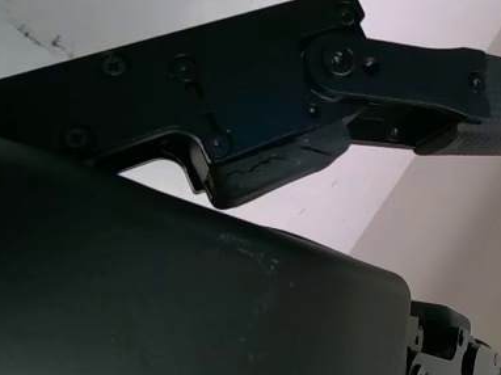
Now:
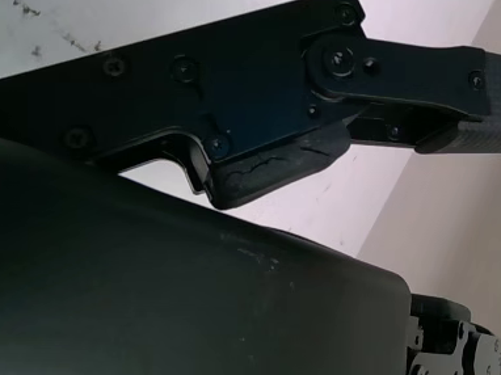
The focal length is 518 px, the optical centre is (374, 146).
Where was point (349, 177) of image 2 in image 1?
[326, 202]
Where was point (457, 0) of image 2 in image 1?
[454, 34]
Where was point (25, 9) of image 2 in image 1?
out of view
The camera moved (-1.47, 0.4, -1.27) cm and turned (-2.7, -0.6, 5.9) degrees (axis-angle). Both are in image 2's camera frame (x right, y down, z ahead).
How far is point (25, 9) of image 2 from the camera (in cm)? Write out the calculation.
In image 1: out of view, so can't triangulate
Estimated depth ≈ 20.3 cm
